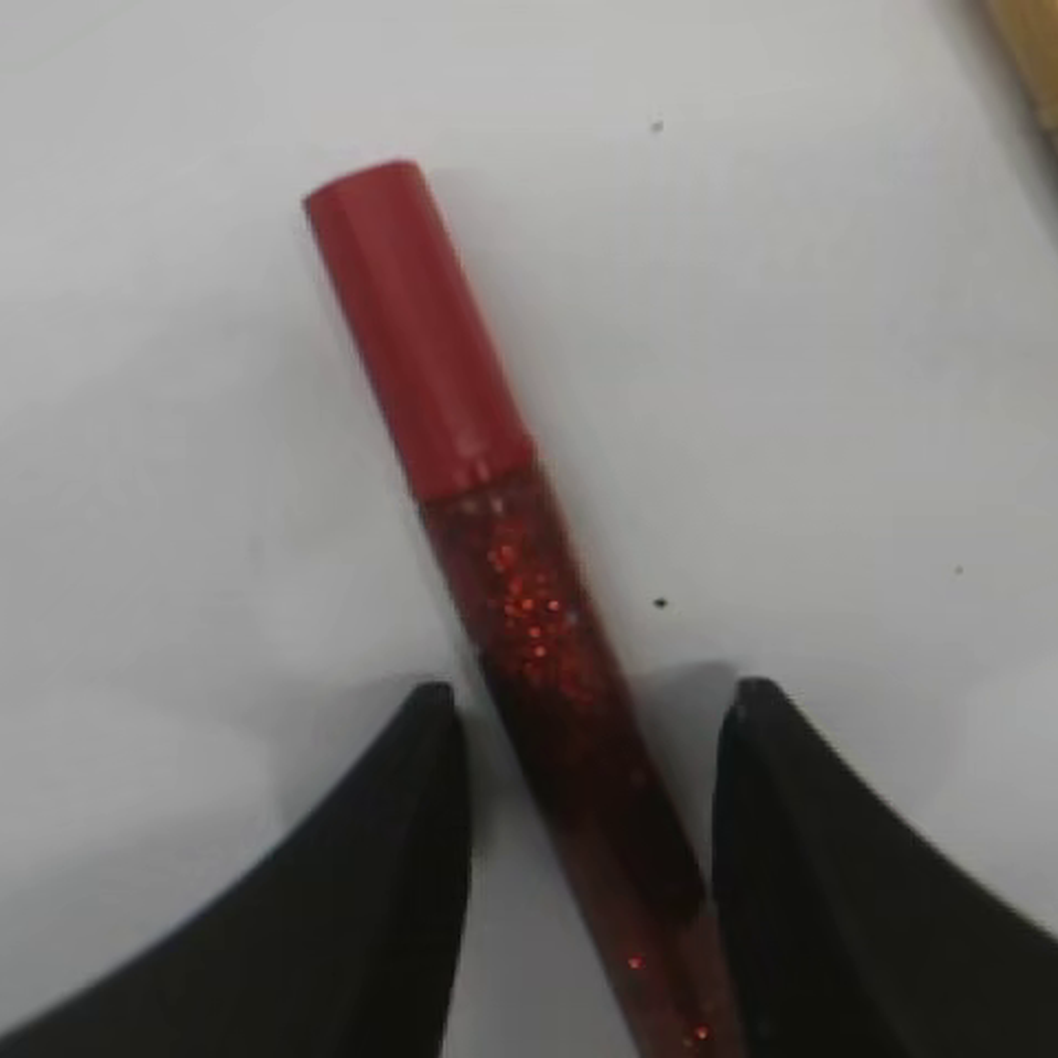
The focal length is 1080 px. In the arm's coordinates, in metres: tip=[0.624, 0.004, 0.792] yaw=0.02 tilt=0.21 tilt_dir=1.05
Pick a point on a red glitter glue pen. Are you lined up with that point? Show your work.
Red glitter glue pen: at (494, 552)
Spot straight below the gripper: (587, 713)
Offset right in the image ≈ -0.011 m
Offset up in the image ≈ 0.021 m
Image right, in the arm's axes = (cos(yaw), sin(yaw)) = (cos(0.02), sin(0.02)) = (1.000, 0.020)
Image up, in the arm's axes = (-sin(yaw), cos(yaw)) = (-0.020, 1.000)
Move = offset right × image right + offset up × image up = -0.011 × (1.000, 0.020) + 0.021 × (-0.020, 1.000) = (-0.011, 0.021) m
Target = tip + move = (0.624, 0.004) + (-0.011, 0.021) = (0.613, 0.025) m
Length of the move = √((-0.011)² + 0.021²) = 0.024 m
Lined up (within 0.02 m)? 0.024 ≥ 0.02, so no
